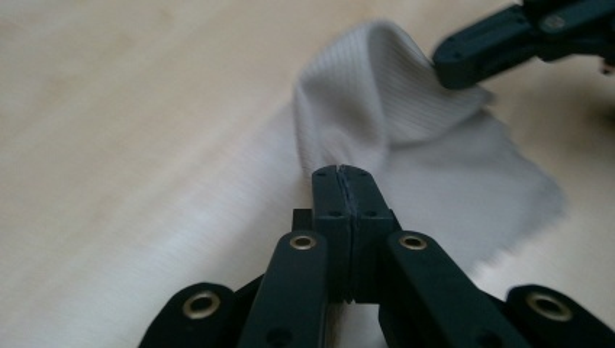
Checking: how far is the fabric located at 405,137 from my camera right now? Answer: about 182 millimetres
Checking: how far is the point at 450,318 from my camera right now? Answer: about 51 millimetres
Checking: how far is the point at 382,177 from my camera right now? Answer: about 174 millimetres
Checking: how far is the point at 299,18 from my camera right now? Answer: about 233 millimetres
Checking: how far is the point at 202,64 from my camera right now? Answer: about 206 millimetres
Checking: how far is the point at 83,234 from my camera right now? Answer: about 151 millimetres
